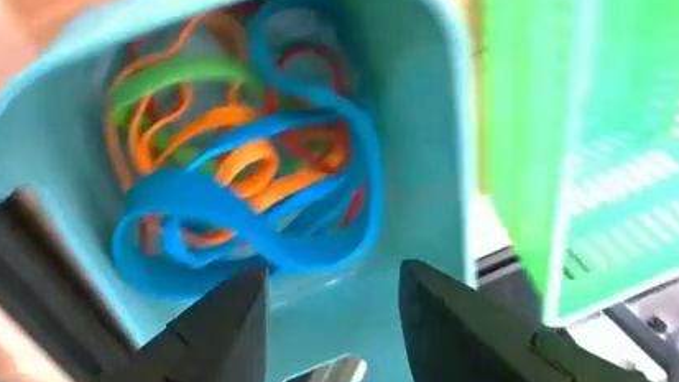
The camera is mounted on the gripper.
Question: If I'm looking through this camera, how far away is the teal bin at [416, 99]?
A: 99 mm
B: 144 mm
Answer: B: 144 mm

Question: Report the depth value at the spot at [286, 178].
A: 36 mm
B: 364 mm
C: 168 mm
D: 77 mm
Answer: C: 168 mm

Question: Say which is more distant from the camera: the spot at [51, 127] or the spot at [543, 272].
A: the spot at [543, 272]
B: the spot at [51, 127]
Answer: A: the spot at [543, 272]

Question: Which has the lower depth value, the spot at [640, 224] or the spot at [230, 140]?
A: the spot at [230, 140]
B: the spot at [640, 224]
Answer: A: the spot at [230, 140]

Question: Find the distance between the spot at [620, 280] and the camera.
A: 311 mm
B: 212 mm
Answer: B: 212 mm

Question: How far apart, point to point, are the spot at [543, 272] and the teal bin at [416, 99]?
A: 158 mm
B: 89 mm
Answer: B: 89 mm

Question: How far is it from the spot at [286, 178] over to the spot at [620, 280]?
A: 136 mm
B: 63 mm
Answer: A: 136 mm

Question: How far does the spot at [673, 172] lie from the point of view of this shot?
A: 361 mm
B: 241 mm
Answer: B: 241 mm

